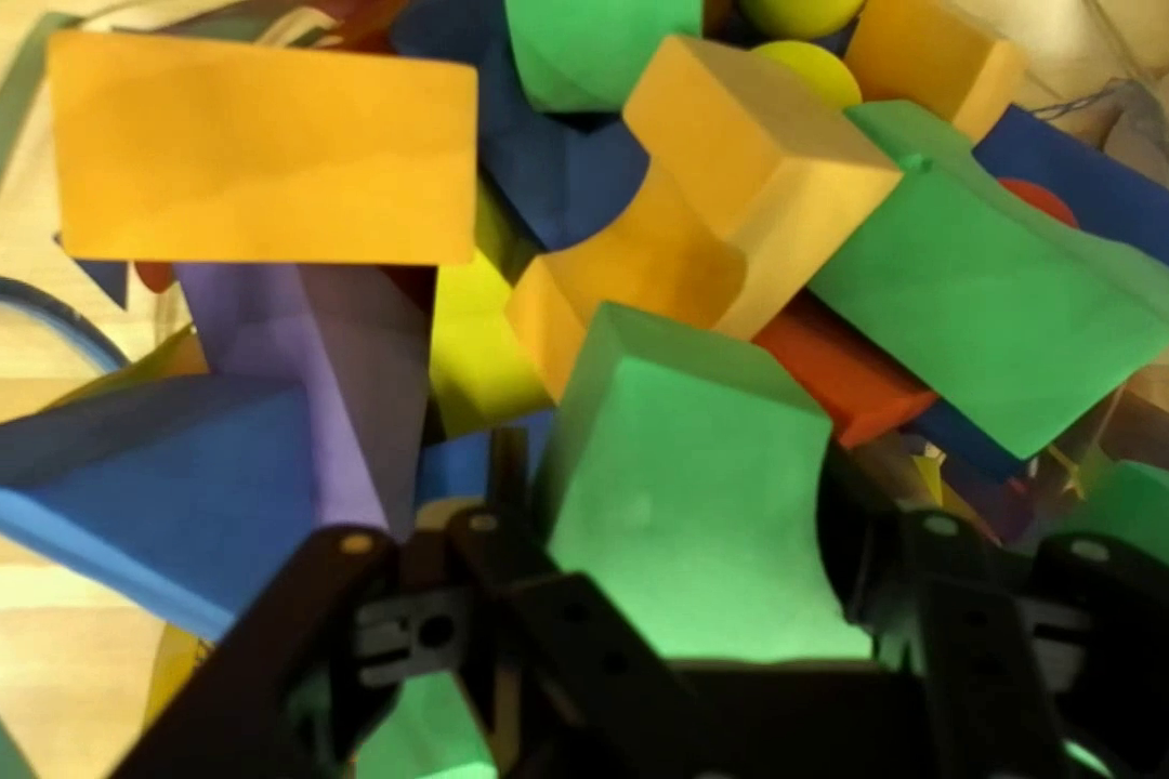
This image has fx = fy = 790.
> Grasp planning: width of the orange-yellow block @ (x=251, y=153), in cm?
Around 3.7 centimetres across.
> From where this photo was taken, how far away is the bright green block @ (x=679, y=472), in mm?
It's 135 millimetres away.
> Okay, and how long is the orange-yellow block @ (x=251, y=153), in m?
It measures roughly 0.072 metres.
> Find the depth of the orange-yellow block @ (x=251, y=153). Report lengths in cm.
Estimated at 14.2 centimetres.
